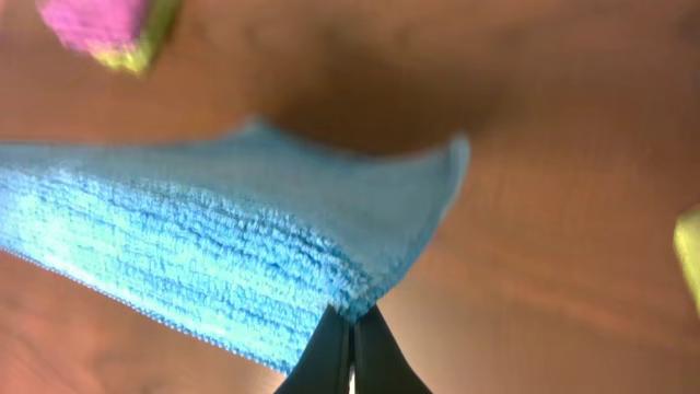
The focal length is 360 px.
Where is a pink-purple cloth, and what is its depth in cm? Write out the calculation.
Pixel: (93, 25)
Endpoints: (49, 26), (142, 26)
Size in the image = 142 - 49 = 93 px
Actual size ≈ 11.8 cm
Distance = focal length · actual size / size in the image = 360 · 11.8 / 93 = 45.7 cm
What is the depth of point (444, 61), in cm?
36.0
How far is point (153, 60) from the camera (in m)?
0.500
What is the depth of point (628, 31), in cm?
30.7
